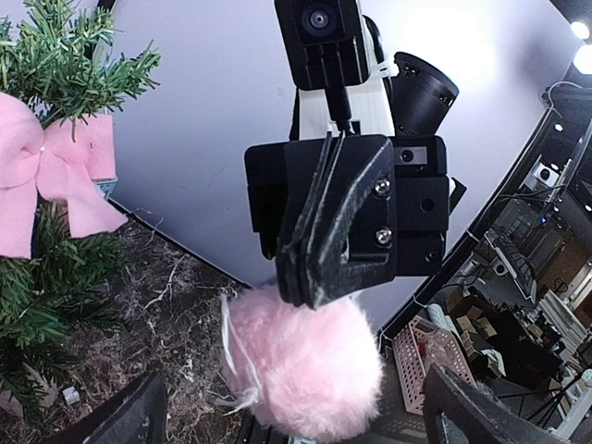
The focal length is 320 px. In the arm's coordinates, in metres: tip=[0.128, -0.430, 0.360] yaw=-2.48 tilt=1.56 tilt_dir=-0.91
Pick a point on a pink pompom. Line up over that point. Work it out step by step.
Pink pompom: pixel (315, 360)
Where the gripper would land: (295, 391)
Gap right in the image ≈ -0.005 m (measured in the arm's xy plane; from this camera angle, the point appears right of the landing spot)
Gap up in the image ≈ -0.003 m
Image right, in the arm's axes = (cos(yaw), sin(yaw)) = (cos(-2.48), sin(-2.48)) = (-0.789, -0.614)
Image up, in the arm's axes = (-sin(yaw), cos(yaw)) = (0.614, -0.789)
Move = gap right * image right + gap up * image up = -0.005 * (-0.789, -0.614) + (-0.003) * (0.614, -0.789) = (0.002, 0.005) m
New position = tip + move = (0.128, -0.430) + (0.002, 0.005) = (0.130, -0.425) m
Length of the move = sqrt(0.002^2 + 0.005^2) = 0.005 m
Lined up already (within 0.02 m)? 0.005 < 0.02, so yes
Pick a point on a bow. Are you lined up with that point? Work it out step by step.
Bow: pixel (43, 162)
Where the gripper would land: (295, 391)
Gap right in the image ≈ -0.143 m
Gap up in the image ≈ 0.068 m
Image right, in the arm's axes = (cos(yaw), sin(yaw)) = (cos(-2.48), sin(-2.48)) = (-0.789, -0.614)
Image up, in the arm's axes = (-sin(yaw), cos(yaw)) = (0.614, -0.789)
Move = gap right * image right + gap up * image up = -0.143 * (-0.789, -0.614) + 0.068 * (0.614, -0.789) = (0.155, 0.034) m
New position = tip + move = (0.128, -0.430) + (0.155, 0.034) = (0.283, -0.396) m
Length of the move = sqrt(0.155^2 + 0.034^2) = 0.159 m
Lined up (within 0.02 m)? 0.159 >= 0.02, so no
